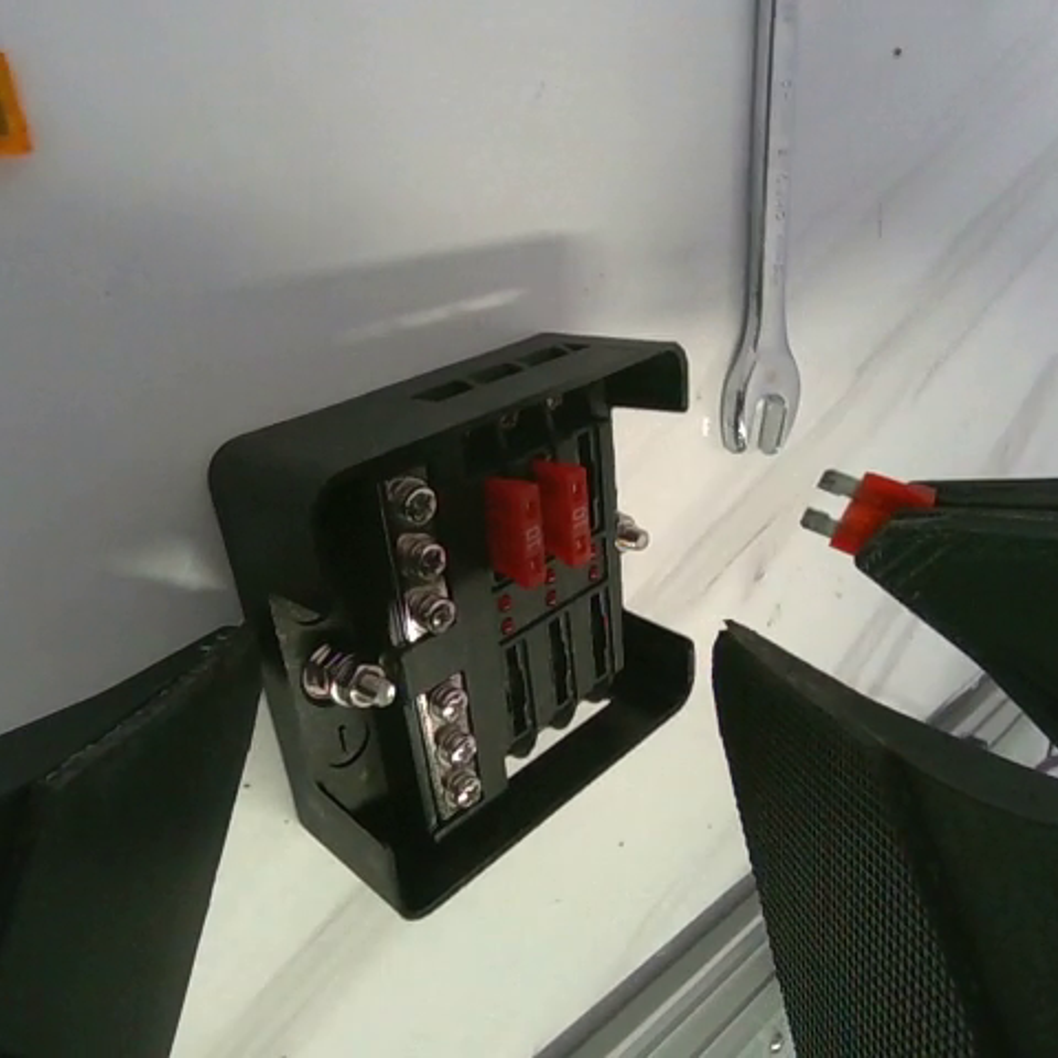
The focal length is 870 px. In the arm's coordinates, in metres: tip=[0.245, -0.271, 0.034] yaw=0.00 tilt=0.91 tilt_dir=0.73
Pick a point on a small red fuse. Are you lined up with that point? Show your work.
Small red fuse: at (512, 501)
Spot straight below the gripper: (447, 636)
Gap right in the image ≈ 0.009 m
Gap up in the image ≈ 0.024 m
Image right, in the arm's axes = (cos(yaw), sin(yaw)) = (cos(0.00), sin(0.00)) = (1.000, 0.000)
Image up, in the arm's axes = (-sin(yaw), cos(yaw)) = (0.000, 1.000)
Move = gap right * image right + gap up * image up = 0.009 * (1.000, 0.000) + 0.024 * (0.000, 1.000) = (0.009, 0.024) m
New position = tip + move = (0.245, -0.271) + (0.009, 0.024) = (0.254, -0.247) m
Length of the move = sqrt(0.009^2 + 0.024^2) = 0.026 m
Lined up (within 0.02 m)? 0.026 >= 0.02, so no
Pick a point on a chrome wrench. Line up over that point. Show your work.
Chrome wrench: at (761, 384)
Spot straight below the gripper: (447, 636)
Gap right in the image ≈ 0.135 m
Gap up in the image ≈ 0.027 m
Image right, in the arm's axes = (cos(yaw), sin(yaw)) = (cos(0.00), sin(0.00)) = (1.000, 0.000)
Image up, in the arm's axes = (-sin(yaw), cos(yaw)) = (0.000, 1.000)
Move = gap right * image right + gap up * image up = 0.135 * (1.000, 0.000) + 0.027 * (0.000, 1.000) = (0.135, 0.027) m
New position = tip + move = (0.245, -0.271) + (0.135, 0.027) = (0.380, -0.244) m
Length of the move = sqrt(0.135^2 + 0.027^2) = 0.138 m
Lined up already (within 0.02 m)? 0.138 >= 0.02, so no
